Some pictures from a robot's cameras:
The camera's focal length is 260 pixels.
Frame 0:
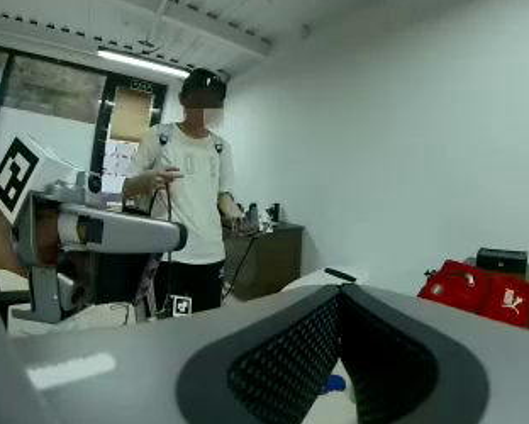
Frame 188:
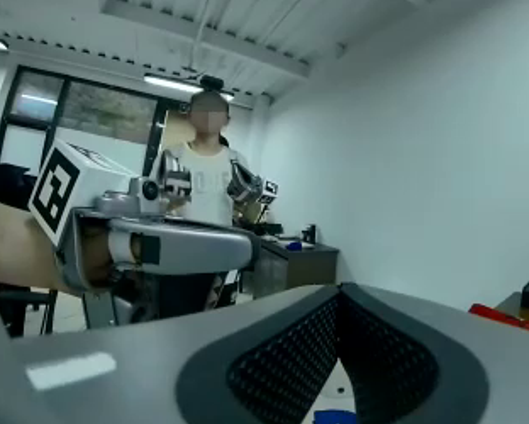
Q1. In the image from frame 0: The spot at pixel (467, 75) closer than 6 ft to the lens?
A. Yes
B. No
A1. A

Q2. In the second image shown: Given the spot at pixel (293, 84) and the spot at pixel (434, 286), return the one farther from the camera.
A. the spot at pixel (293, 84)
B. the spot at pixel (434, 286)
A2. A

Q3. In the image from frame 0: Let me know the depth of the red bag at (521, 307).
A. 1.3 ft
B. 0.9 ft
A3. A

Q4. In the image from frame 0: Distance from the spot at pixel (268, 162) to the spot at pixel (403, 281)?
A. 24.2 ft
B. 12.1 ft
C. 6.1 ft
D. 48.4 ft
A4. C

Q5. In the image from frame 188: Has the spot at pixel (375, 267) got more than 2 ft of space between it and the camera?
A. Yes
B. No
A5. A

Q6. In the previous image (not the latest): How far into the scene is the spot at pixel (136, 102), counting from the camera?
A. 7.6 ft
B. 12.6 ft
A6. B

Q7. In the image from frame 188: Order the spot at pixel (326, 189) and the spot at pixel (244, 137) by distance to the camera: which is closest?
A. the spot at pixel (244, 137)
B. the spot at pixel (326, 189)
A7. B

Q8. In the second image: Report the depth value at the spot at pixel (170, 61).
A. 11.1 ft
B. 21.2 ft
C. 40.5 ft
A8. A

